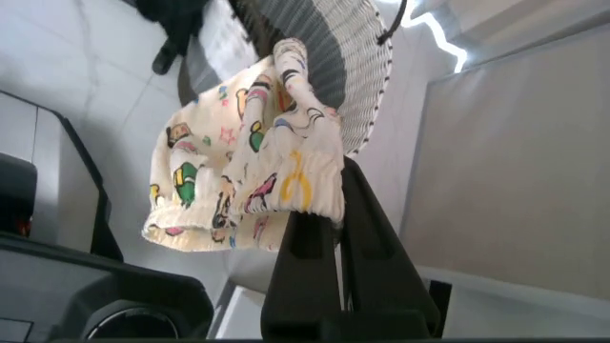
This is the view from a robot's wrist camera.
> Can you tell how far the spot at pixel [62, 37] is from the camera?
0.737 m.
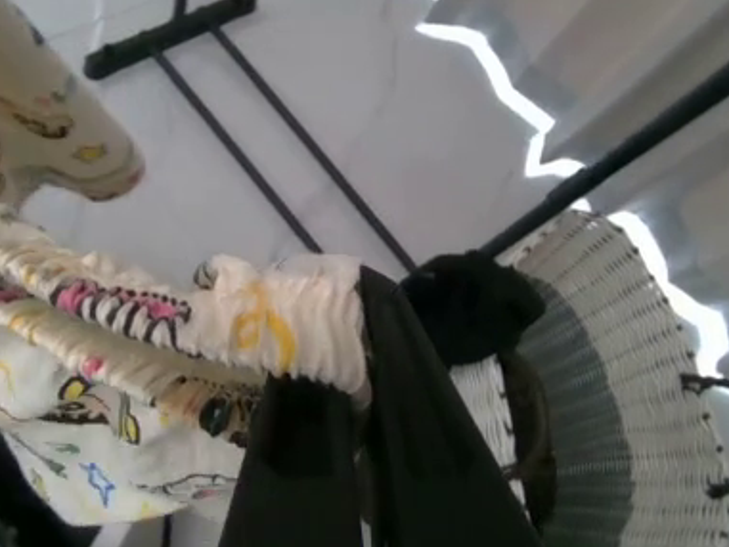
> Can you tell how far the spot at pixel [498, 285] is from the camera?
0.637 m.
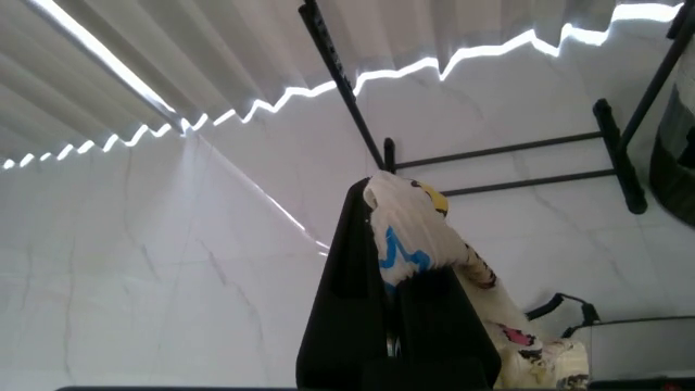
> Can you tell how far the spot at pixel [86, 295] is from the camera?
1.514 m.
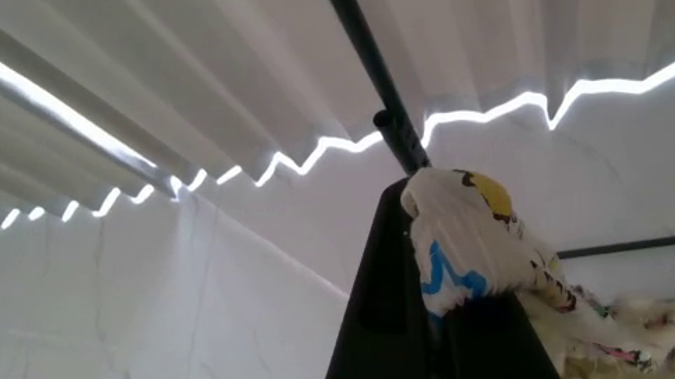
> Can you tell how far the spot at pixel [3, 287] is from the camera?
1.833 m.
